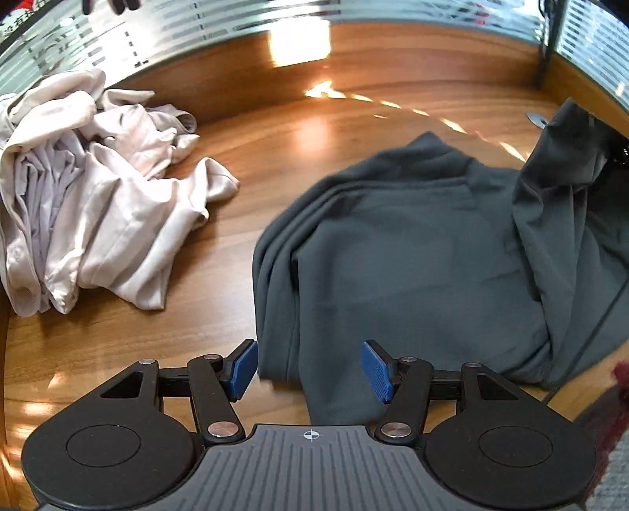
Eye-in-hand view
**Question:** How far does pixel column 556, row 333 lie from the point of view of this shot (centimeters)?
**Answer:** 19.8

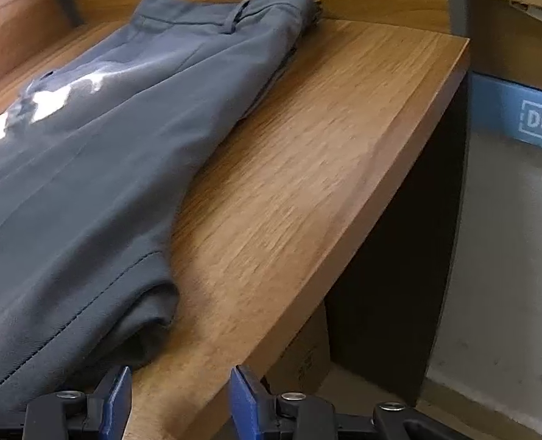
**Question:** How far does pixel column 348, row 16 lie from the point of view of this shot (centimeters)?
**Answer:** 39.0

